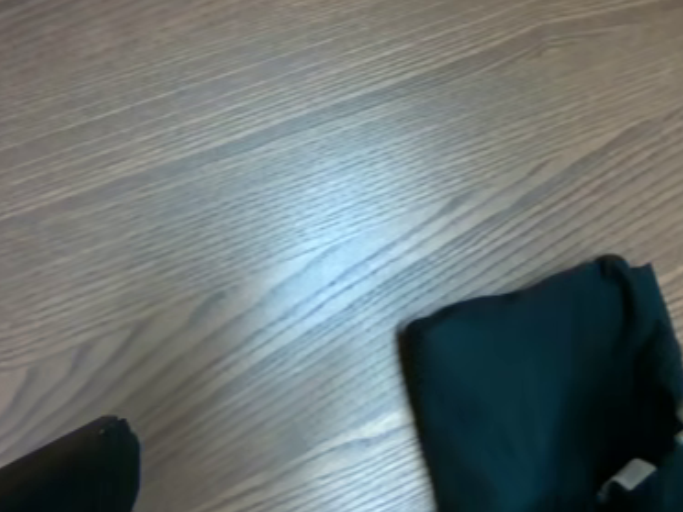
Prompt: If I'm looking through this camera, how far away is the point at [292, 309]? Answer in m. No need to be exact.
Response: About 0.41 metres

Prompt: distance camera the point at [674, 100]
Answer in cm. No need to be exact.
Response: About 46 centimetres

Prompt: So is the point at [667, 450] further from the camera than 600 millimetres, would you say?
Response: No

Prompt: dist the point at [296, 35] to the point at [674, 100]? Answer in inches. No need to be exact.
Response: About 12 inches

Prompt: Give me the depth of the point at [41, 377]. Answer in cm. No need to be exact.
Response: About 39 centimetres

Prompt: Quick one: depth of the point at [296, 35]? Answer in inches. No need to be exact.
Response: About 17 inches

